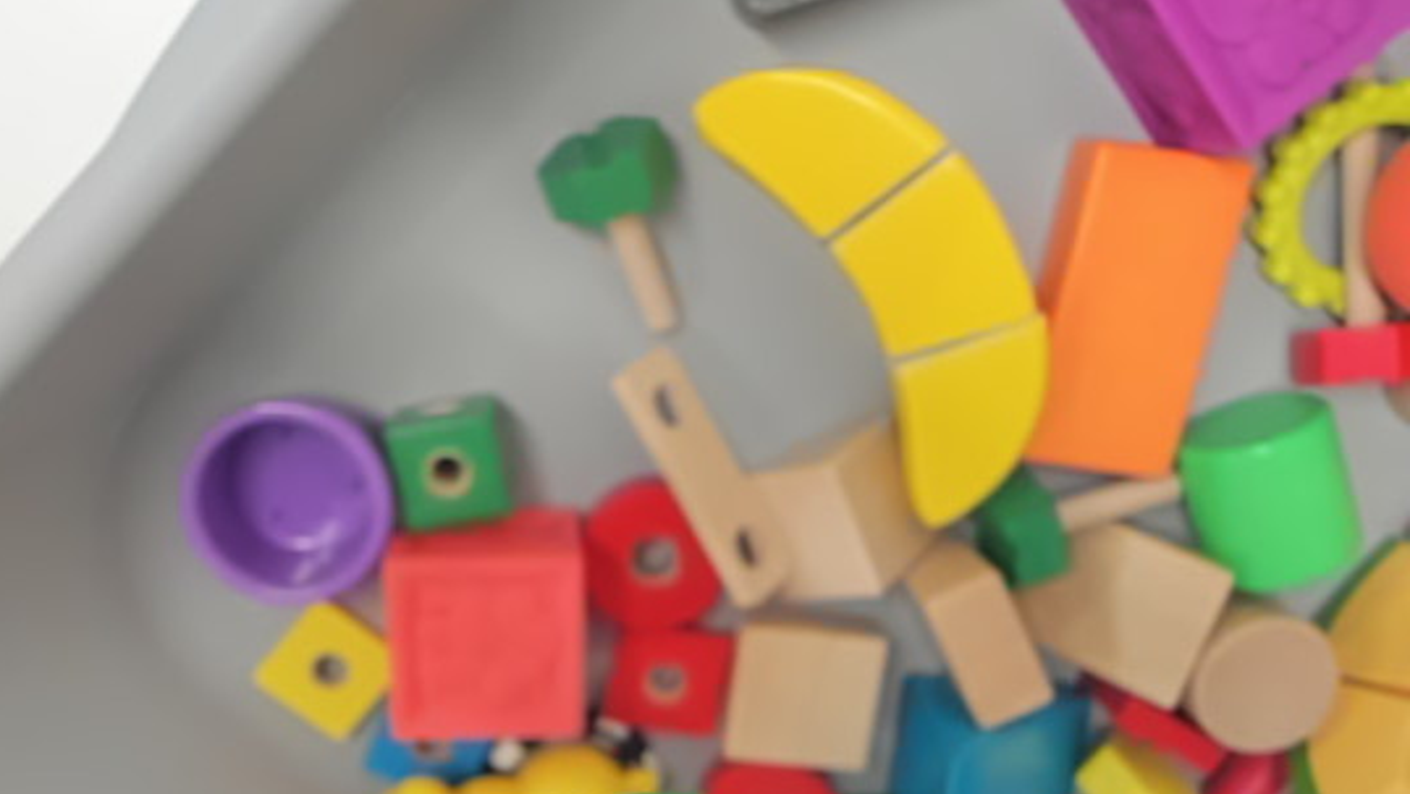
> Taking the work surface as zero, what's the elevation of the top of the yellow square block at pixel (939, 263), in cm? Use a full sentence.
Measured up from the work surface, the highest point of the yellow square block at pixel (939, 263) is at 3.5cm.
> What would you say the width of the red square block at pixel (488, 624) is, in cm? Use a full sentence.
For the red square block at pixel (488, 624), the width is 5.5cm.
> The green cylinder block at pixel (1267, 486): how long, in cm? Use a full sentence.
From one end to the other, the green cylinder block at pixel (1267, 486) is roughly 5.8cm.
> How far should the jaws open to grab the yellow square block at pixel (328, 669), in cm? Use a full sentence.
The width across the yellow square block at pixel (328, 669) works out to 3.5cm.
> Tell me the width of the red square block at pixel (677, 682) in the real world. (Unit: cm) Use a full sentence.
The real width of the red square block at pixel (677, 682) is roughly 3.7cm.
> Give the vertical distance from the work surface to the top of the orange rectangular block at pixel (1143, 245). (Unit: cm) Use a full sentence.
Measured up from the work surface, the highest point of the orange rectangular block at pixel (1143, 245) is at 2.2cm.
